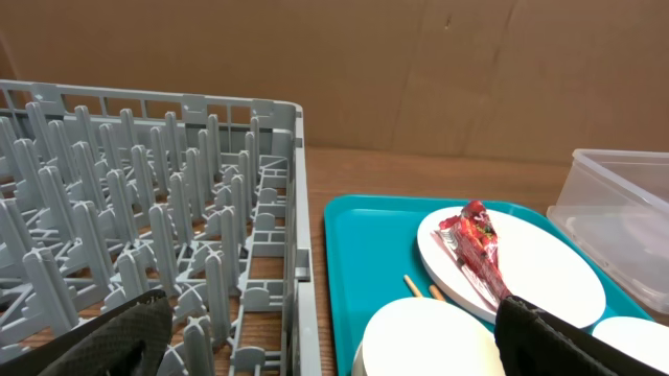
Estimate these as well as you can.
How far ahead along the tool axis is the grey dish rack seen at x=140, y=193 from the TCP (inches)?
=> 9.7
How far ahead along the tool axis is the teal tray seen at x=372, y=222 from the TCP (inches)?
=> 11.5
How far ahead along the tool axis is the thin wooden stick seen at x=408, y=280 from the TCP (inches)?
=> 7.6
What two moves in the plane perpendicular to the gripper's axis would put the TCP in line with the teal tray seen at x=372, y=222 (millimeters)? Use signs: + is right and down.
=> 46, 153
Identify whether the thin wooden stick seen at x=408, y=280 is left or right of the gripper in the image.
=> right
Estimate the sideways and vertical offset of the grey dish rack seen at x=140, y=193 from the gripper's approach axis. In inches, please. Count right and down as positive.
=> -8.1, 3.5
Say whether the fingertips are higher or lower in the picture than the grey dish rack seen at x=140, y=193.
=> lower
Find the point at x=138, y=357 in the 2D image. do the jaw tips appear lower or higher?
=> higher
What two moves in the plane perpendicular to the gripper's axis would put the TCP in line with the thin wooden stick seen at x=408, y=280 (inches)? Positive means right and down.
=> 2.9, 6.3
